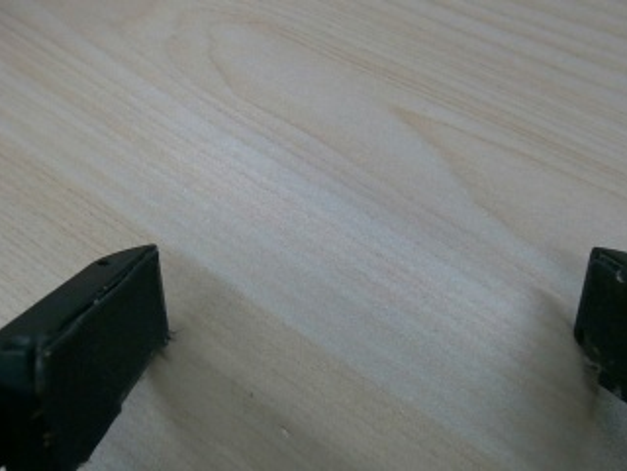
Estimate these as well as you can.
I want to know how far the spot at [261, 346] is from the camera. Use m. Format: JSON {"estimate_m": 0.097}
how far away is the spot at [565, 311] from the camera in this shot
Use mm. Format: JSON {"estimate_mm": 97}
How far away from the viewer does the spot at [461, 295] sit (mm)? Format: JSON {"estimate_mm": 100}
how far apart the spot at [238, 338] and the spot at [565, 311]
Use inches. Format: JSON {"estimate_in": 3.0}
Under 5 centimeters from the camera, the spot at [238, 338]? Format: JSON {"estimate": false}
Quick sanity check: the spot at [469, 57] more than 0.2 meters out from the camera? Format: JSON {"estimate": false}
